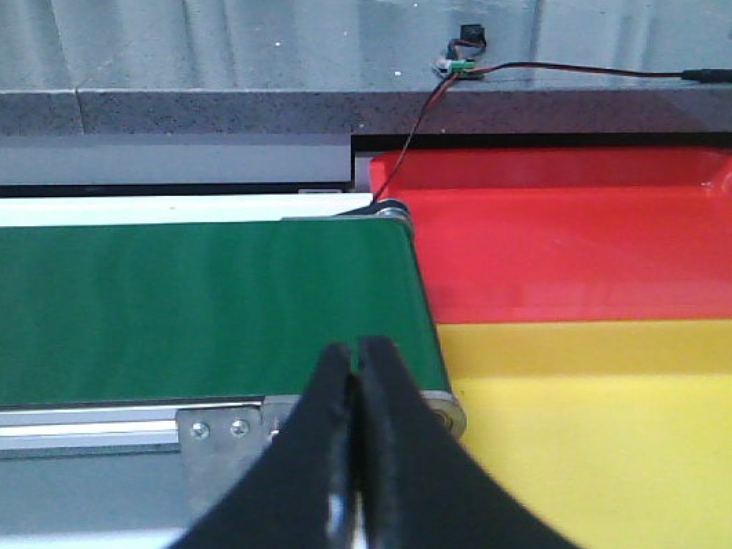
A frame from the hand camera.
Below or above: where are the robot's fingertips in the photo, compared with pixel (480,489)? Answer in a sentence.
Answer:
The robot's fingertips appear above pixel (480,489) in the photo.
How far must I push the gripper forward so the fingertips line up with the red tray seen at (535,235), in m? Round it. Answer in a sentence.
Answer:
The approach-axis offset between the TCP and the red tray seen at (535,235) is 0.40 meters.
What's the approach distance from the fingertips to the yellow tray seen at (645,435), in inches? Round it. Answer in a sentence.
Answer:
Only counting the approach direction, the yellow tray seen at (645,435) is forward of the fingertip plane by 7 inches.
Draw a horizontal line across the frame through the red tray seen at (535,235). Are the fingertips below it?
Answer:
Yes.
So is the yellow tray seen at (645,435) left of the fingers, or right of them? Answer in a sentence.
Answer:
In the photo, the yellow tray seen at (645,435) is found to the right of the gripper.
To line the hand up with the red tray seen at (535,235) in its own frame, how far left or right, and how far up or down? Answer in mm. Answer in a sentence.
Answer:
Aligning the claw with the red tray seen at (535,235) in the gripper frame takes 139 millimeters right and 135 millimeters down.
